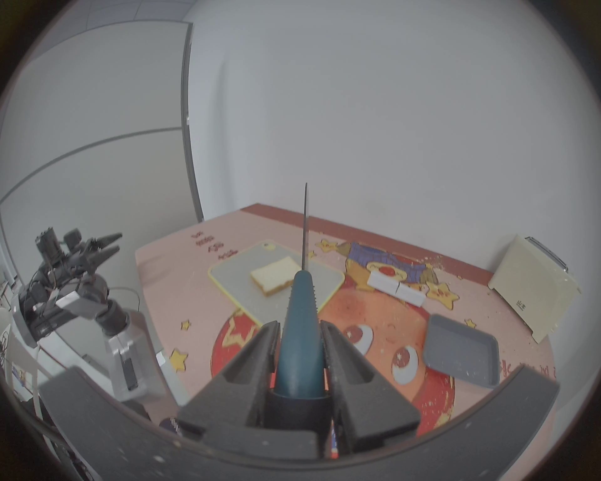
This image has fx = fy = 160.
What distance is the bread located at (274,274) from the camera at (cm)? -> 33.1 cm
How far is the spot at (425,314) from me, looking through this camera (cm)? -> 21.5 cm
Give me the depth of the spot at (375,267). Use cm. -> 32.4 cm
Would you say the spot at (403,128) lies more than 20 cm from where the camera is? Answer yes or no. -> yes
